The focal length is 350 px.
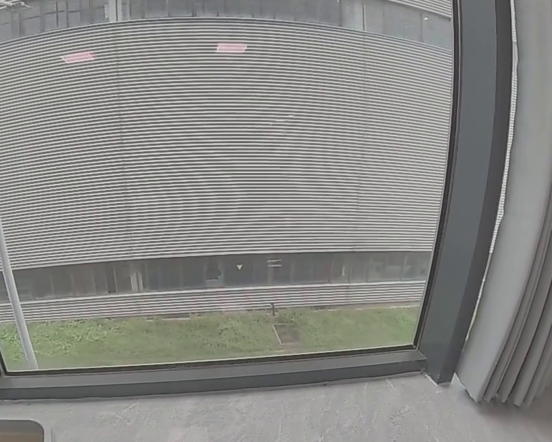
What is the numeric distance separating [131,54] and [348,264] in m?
0.82

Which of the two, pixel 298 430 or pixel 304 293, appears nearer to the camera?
pixel 298 430

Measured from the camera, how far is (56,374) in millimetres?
867

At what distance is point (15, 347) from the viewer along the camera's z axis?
841 millimetres

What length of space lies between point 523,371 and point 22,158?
1505 mm

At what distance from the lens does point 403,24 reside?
3.256 ft

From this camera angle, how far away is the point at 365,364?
1.08 metres

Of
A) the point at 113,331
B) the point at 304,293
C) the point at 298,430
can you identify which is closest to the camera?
the point at 298,430

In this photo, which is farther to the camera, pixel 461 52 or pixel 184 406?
pixel 461 52

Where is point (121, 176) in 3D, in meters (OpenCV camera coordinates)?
(-0.382, -0.126, 0.864)

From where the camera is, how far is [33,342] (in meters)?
0.85

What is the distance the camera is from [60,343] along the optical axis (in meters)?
0.88

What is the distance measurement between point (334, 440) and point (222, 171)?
74.5 centimetres

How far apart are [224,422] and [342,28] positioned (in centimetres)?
108.7

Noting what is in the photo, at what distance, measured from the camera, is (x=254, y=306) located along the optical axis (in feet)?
3.36

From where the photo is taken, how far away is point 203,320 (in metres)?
0.99

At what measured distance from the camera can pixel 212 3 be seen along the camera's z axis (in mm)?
854

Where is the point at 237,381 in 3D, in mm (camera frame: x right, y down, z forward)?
(-102, 464, 962)

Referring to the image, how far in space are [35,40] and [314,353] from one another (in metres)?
1.20

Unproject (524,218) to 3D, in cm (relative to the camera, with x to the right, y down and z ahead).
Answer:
(64.9, -4.2, 87.7)

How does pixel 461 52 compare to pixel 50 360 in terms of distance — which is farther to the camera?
pixel 461 52

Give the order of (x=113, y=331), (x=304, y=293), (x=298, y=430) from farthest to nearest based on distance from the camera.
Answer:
(x=304, y=293) → (x=113, y=331) → (x=298, y=430)

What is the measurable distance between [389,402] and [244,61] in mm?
1008
